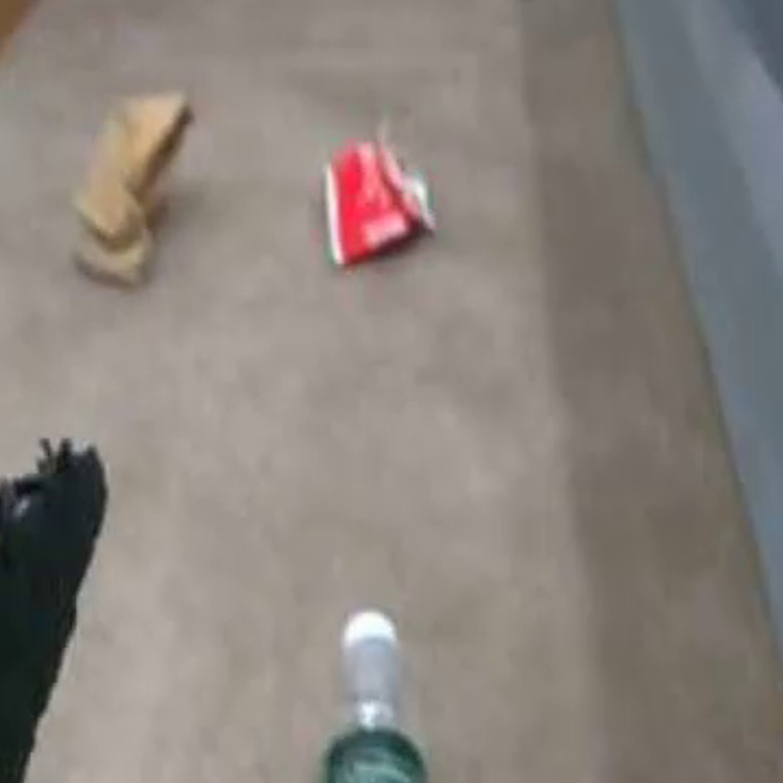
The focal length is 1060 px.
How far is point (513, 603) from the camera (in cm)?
71.6
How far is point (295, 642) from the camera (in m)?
0.692
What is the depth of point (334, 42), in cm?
139.1
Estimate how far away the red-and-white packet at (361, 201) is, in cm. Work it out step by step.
Real size ~ 10.4 cm
Opposite edges: (325, 209), (427, 189)
Size in the image = sqrt((427 - 325)**2 + (209 - 189)**2) = 104 px
Depth = focal length * real size / size in the image = 1060 * 10.4 / 104 = 106.0 cm
